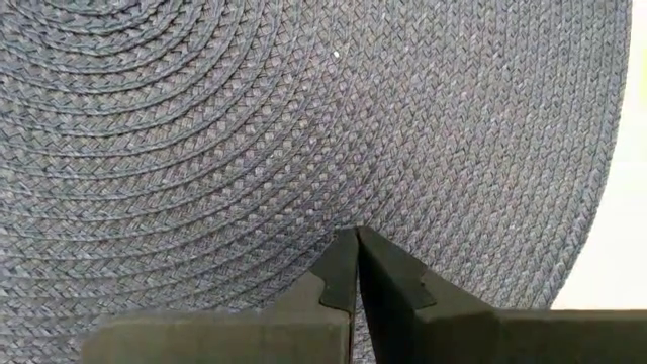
Operator: Does the camera see pixel (567, 271) at a greater distance than pixel (596, 280)?
Robot: no
Operator: So how far away from us is pixel (611, 92) in this picture, in cm?
Robot: approximately 12.6 centimetres
Operator: Which is further into the scene, pixel (631, 181) or pixel (539, 35)?
Robot: pixel (631, 181)
Operator: 5 centimetres — is pixel (586, 71) closer than that to the camera?
Robot: no
Operator: what is distance of pixel (232, 309) to the camera
(Unit: cm)
Robot: approximately 10.8 centimetres
